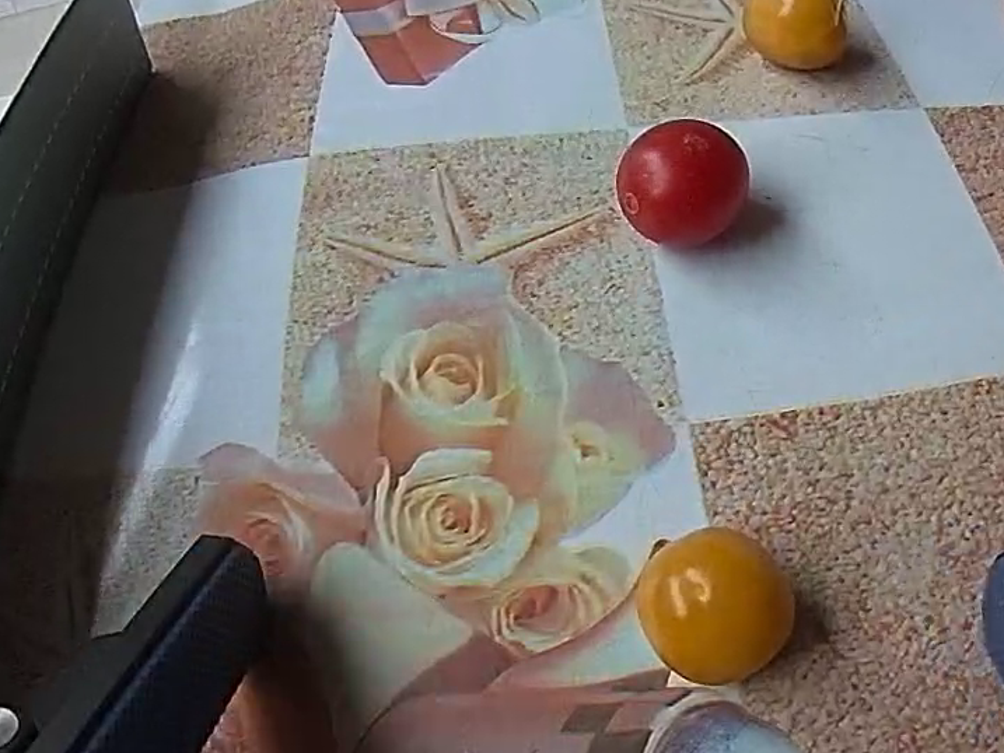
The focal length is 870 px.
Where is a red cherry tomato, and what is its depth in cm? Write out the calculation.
Location: (682, 181)
Endpoints: (632, 229), (734, 137)
Size in pixels = √((734 - 632)² + (229 - 137)²) = 137 px
Actual size ≈ 2.3 cm
Depth = focal length × actual size / size in pixels = 870 × 2.3 / 137 = 14.6 cm
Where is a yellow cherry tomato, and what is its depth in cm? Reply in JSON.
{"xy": [714, 603], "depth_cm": 9.7}
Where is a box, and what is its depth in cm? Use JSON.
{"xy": [84, 72], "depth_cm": 15.1}
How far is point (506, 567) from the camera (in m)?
0.117
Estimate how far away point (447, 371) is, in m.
0.136
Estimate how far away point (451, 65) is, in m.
0.183
